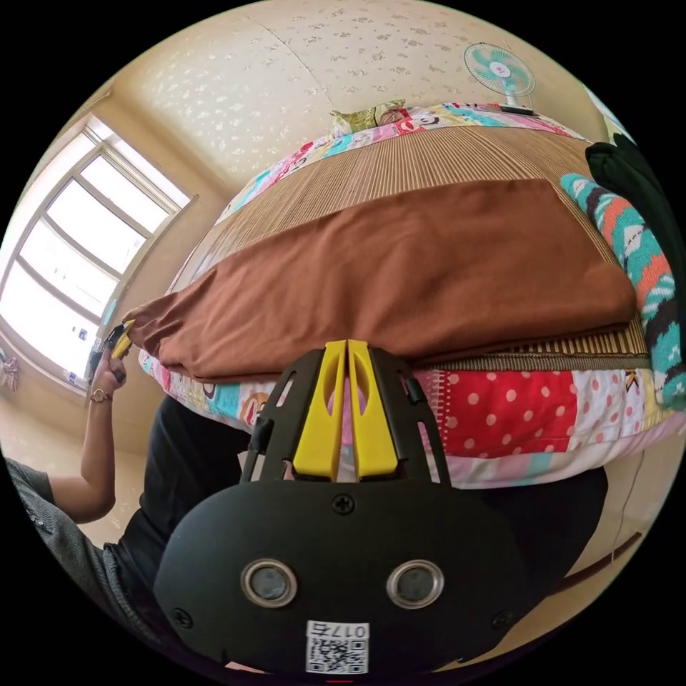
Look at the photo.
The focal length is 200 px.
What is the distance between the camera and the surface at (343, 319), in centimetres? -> Approx. 19.2 centimetres
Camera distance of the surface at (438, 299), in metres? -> Approx. 0.156 metres
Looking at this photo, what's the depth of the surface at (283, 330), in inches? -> Approx. 8.7 inches
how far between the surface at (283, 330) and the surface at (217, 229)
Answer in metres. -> Approx. 1.074 metres
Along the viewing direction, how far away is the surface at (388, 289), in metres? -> Approx. 0.180 metres
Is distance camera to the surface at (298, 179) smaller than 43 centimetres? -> No
